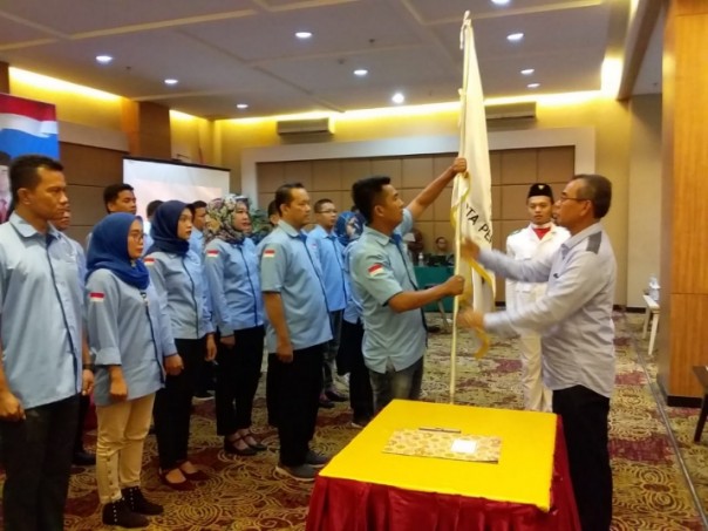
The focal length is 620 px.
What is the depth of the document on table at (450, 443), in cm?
171.2
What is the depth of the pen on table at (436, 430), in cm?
184.2
